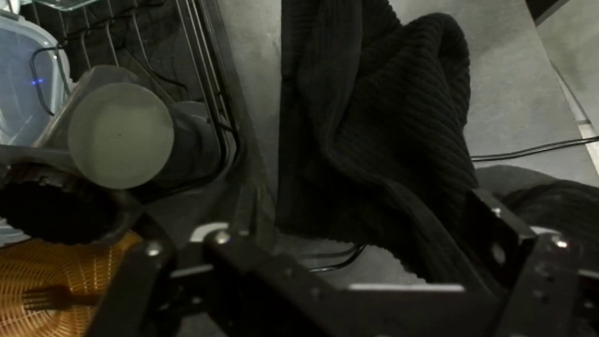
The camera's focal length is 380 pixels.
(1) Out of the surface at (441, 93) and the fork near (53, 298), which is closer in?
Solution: The surface at (441, 93)
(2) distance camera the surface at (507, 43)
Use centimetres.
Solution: Approx. 34.5 cm
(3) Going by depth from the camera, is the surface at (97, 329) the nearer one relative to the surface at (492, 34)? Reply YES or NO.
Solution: YES
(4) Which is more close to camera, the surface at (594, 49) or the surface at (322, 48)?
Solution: The surface at (322, 48)
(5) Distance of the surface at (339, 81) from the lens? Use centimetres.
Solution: Approx. 32.4 cm
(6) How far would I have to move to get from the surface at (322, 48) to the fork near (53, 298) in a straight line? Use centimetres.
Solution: Approx. 38.9 cm
